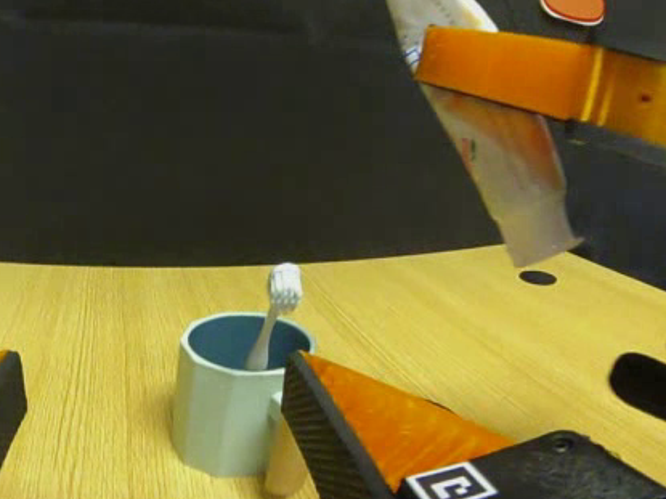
Along the camera's viewing axis, the cup @ 230,397 is 11.1 inches out.
Along the camera's viewing axis, the surface at 42,127 is 19.3 inches out.
Along the camera's viewing axis, the surface at 352,145 is 25.9 inches out.
Along the camera's viewing axis, the surface at 318,376 is 5.8 inches out.
Along the camera's viewing axis, the surface at 427,243 is 31.7 inches out.
Along the camera's viewing axis, the surface at 105,129 is 20.5 inches out.
The picture puts the surface at 289,448 at a depth of 11.0 inches.
The 3D distance between the surface at 289,448 and the cup @ 230,397 comes to 2.0 inches.
